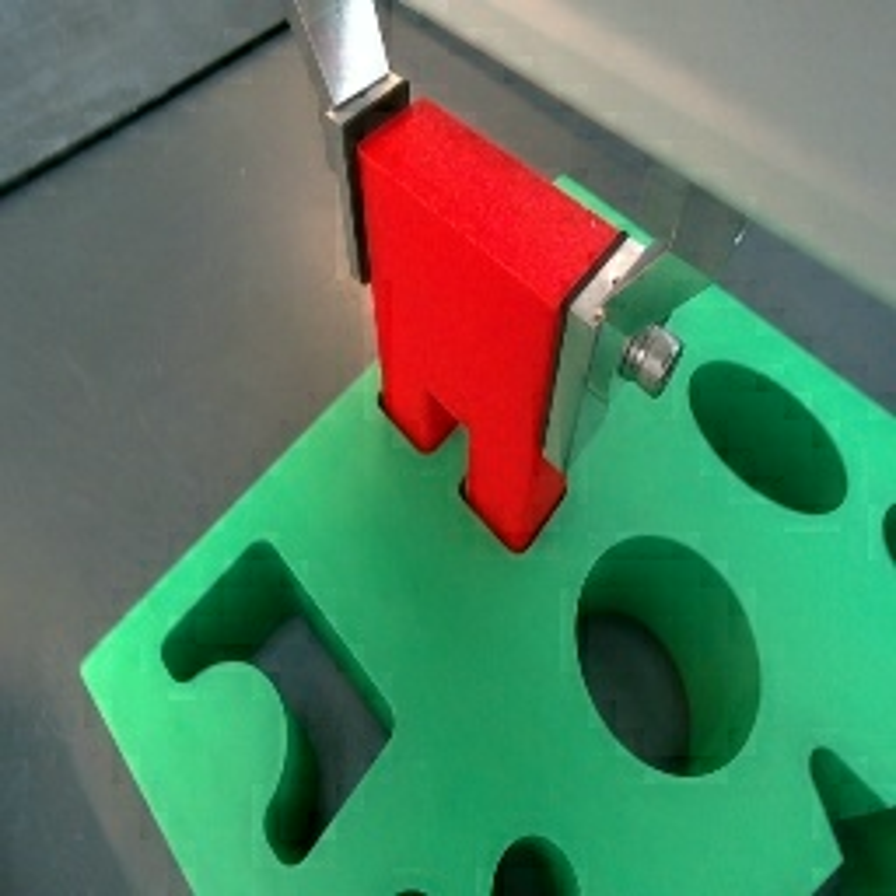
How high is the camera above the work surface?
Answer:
~0.201 metres
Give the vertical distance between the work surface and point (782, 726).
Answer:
~0.050 metres
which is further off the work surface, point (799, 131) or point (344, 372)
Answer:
point (799, 131)
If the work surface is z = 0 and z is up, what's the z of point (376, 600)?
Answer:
~0.049 metres
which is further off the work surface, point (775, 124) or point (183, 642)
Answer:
point (775, 124)
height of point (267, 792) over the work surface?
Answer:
~0.049 metres
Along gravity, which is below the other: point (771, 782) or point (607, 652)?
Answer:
point (607, 652)
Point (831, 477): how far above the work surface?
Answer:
~0.043 metres
